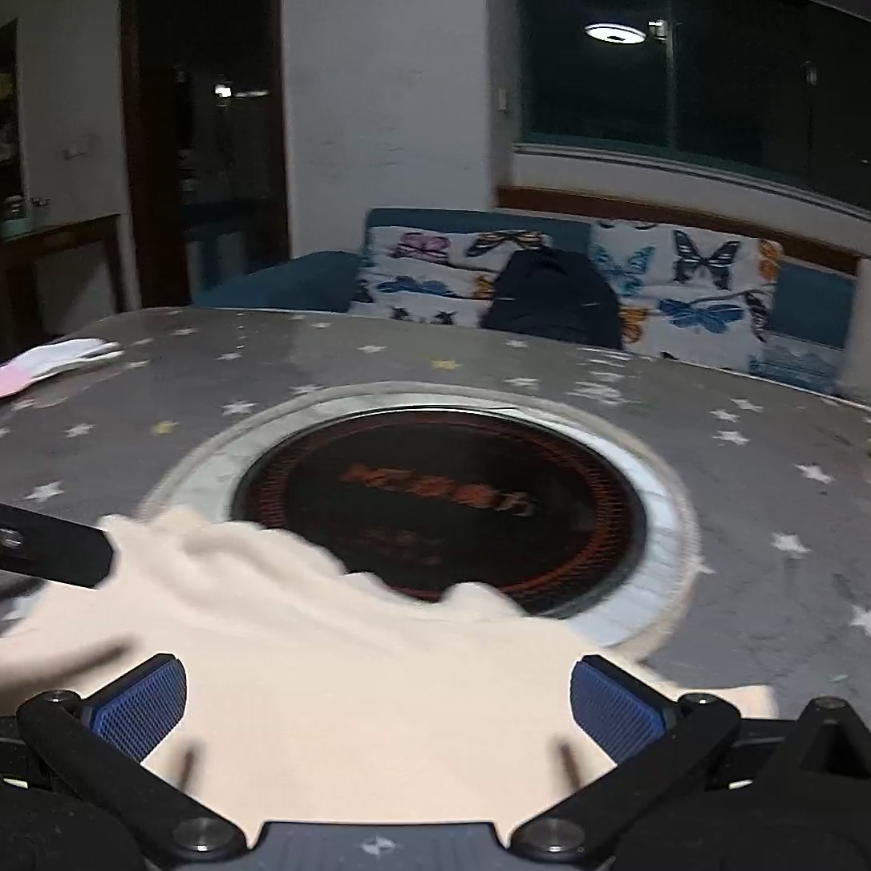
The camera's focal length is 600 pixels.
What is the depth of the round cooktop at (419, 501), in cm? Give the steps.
Real span ≈ 23.5 cm
Opposite edges: (242, 478), (644, 530)
Span in the image = sqrt((644 - 242)^2 + (530 - 478)^2) = 405 px
Depth = focal length * real span / span in the image = 600 * 23.5 / 405 = 34.8 cm
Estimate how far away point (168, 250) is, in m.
2.576
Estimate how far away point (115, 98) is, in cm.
203.8
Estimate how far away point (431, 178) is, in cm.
186.0
